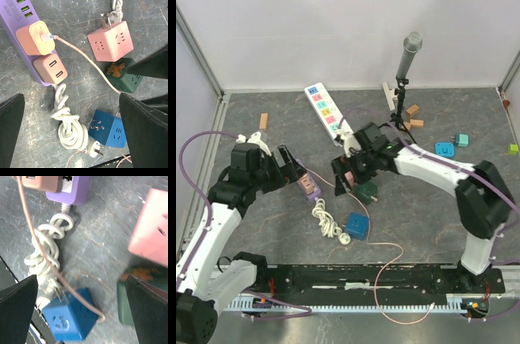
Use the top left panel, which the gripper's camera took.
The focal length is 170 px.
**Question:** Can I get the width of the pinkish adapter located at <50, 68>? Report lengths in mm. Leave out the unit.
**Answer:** 38

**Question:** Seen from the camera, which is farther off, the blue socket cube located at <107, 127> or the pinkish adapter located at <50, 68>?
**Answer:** blue socket cube

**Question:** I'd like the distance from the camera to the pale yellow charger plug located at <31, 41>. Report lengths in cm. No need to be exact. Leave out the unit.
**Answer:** 21

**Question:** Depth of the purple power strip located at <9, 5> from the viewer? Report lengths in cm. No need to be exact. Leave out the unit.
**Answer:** 23

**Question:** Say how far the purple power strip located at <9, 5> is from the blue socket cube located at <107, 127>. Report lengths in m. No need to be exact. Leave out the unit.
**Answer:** 0.28

